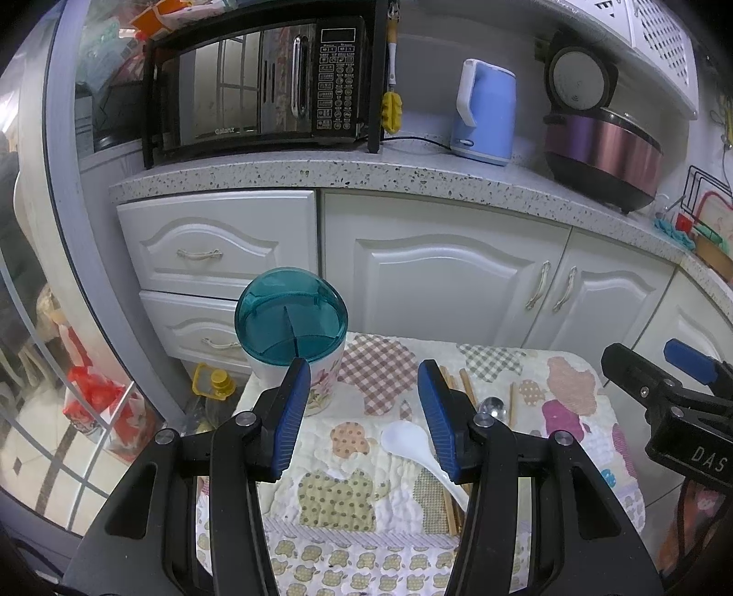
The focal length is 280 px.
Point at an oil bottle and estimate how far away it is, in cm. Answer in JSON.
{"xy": [216, 390], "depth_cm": 54.3}
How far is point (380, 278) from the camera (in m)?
0.490
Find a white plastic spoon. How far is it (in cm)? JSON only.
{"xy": [415, 447], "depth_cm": 29.5}
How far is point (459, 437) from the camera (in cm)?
7.3
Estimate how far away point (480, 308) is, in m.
0.508
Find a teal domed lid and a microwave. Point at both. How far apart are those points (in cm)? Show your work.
Teal domed lid: pixel (291, 321), depth ~ 33.2 cm
Microwave: pixel (257, 87), depth ~ 37.3 cm
Gap across the image ~ 41.8 cm
Depth gap = 37.3 - 33.2 = 4.1 cm
Distance = sqrt(gap across the image**2 + depth gap**2) = sqrt(41.8**2 + 4.1**2) = 42.0 cm
